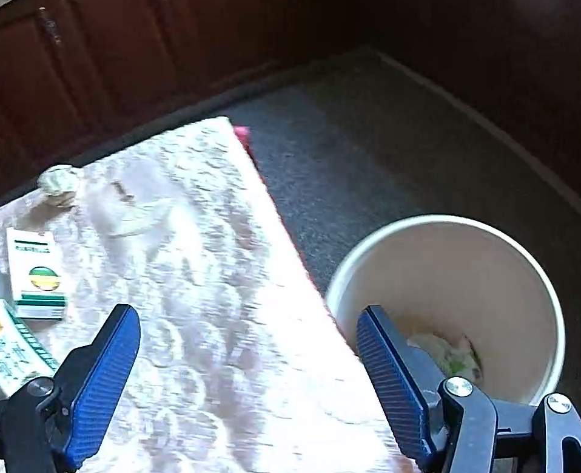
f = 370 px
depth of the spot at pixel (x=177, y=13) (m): 1.109
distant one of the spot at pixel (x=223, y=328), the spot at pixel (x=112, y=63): spot at pixel (x=112, y=63)
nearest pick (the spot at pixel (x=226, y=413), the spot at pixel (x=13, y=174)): spot at pixel (x=226, y=413)
